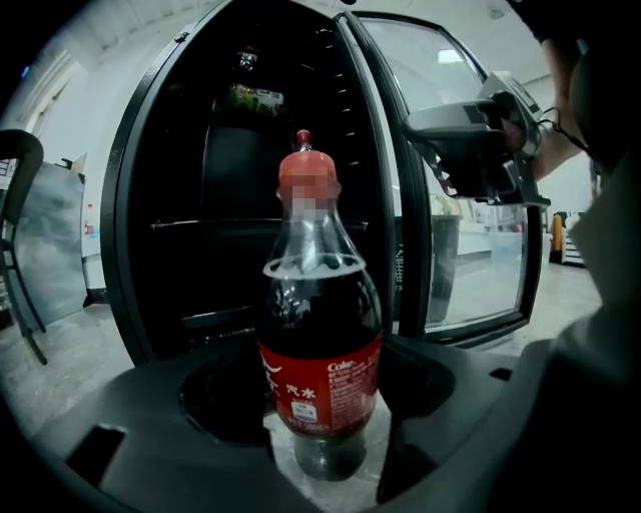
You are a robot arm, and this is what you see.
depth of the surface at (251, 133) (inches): 15.0
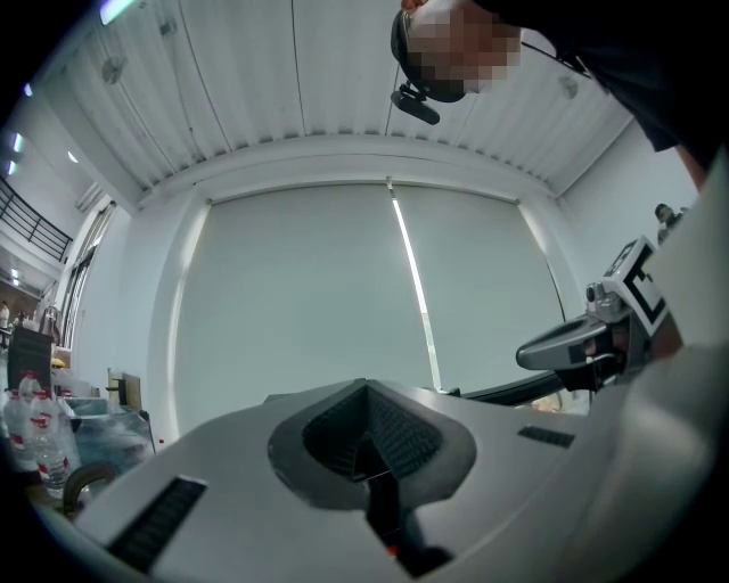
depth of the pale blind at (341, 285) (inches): 42.8
